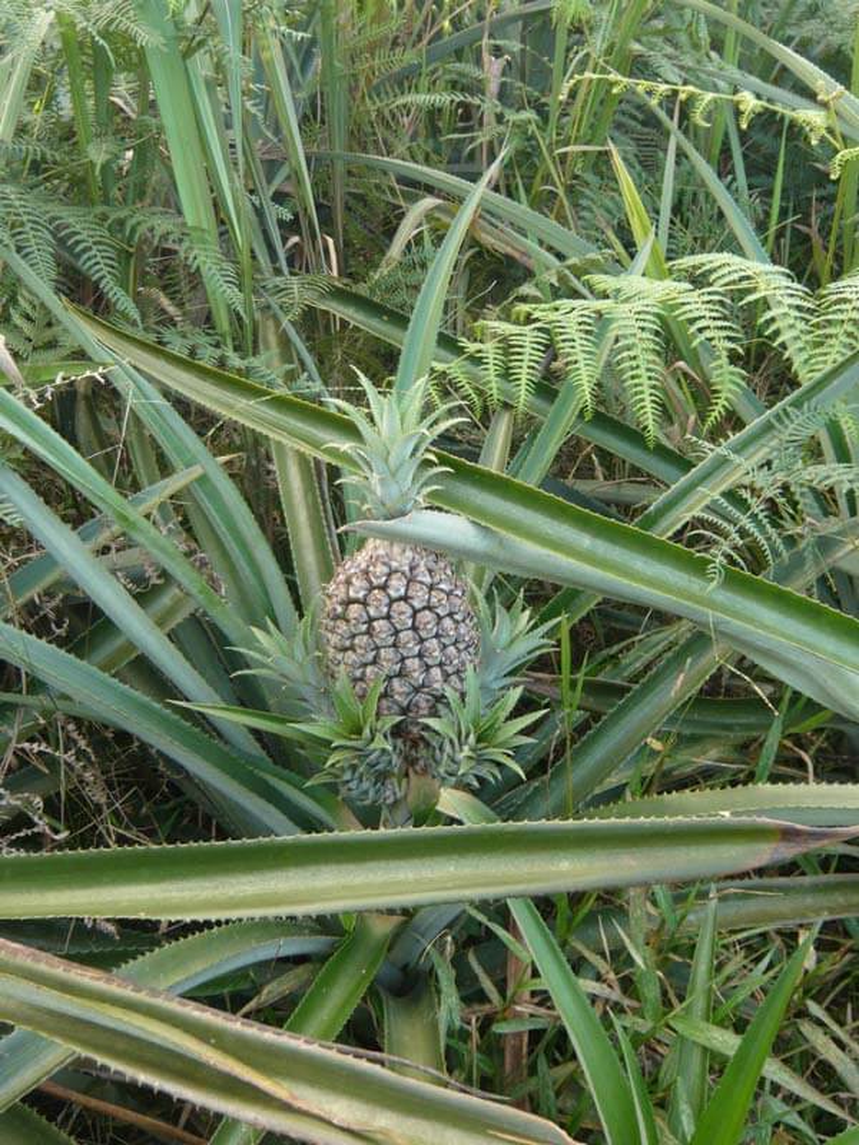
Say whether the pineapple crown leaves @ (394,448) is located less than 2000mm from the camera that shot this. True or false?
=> True
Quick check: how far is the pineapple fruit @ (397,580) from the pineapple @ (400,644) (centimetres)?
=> 4.4cm or so.
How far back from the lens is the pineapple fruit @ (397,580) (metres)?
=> Close to 1.197m.
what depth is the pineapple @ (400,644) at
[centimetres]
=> The depth is 120.1cm.
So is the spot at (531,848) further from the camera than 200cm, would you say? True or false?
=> False
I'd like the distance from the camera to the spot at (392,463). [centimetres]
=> 115.7cm from the camera.
